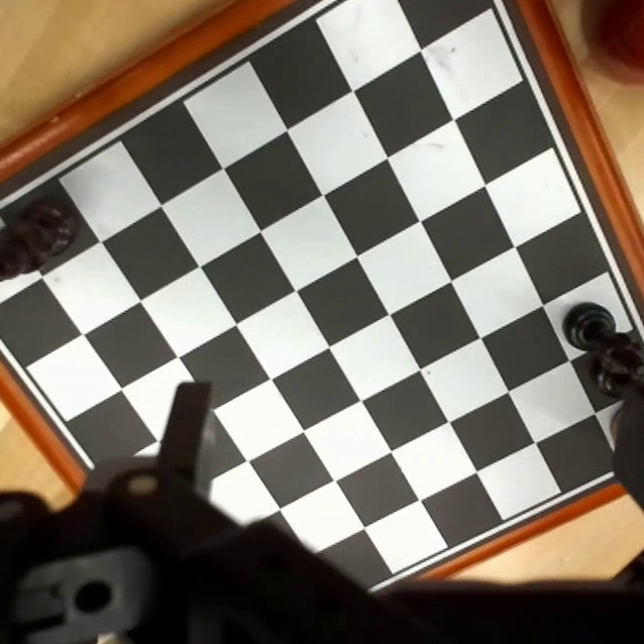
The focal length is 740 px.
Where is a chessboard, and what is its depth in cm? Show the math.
Pixel: (292, 235)
Edge pixels: (59, 471), (603, 140)
Apparent size = √((603 − 59)² + (471 − 140)²) = 637 px
Actual size ≈ 37.0 cm
Distance = focal length × actual size ÷ apparent size = 740 × 37.0 ÷ 637 = 43.0 cm
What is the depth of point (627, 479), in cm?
15.7
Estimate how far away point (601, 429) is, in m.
0.46
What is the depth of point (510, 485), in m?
0.47
